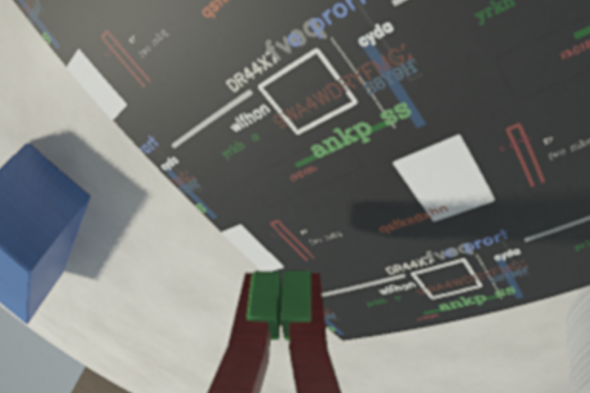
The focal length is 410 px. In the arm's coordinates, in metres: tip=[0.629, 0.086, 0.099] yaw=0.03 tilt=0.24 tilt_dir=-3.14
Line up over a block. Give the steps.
Block: at (23, 230)
Spot straight below the gripper: (306, 220)
Gap right in the image ≈ -0.135 m
Gap up in the image ≈ -0.024 m
Image right, in the arm's axes = (cos(yaw), sin(yaw)) = (cos(0.03), sin(0.03)) = (1.000, 0.030)
Image up, in the arm's axes = (-sin(yaw), cos(yaw)) = (-0.030, 1.000)
Move = gap right × image right + gap up × image up = -0.135 × (1.000, 0.030) + (-0.024) × (-0.030, 1.000) = (-0.134, -0.028) m
New position = tip + move = (0.629, 0.086) + (-0.134, -0.028) = (0.495, 0.058) m
Distance to move = √((-0.134)² + (-0.028)²) = 0.137 m
Lined up before the move (within 0.02 m)? 0.137 ≥ 0.02, so no
